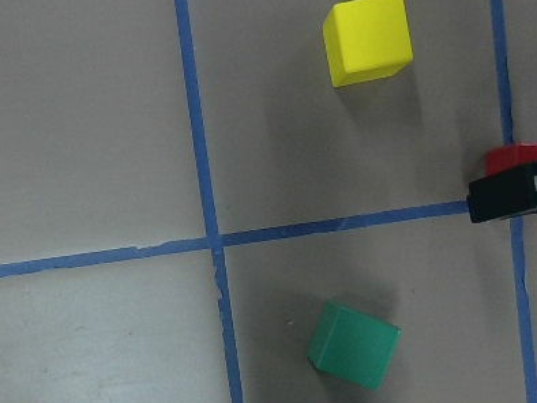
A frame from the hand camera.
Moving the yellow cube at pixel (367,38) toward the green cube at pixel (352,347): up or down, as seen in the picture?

Down

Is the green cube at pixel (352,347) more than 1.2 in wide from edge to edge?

Yes

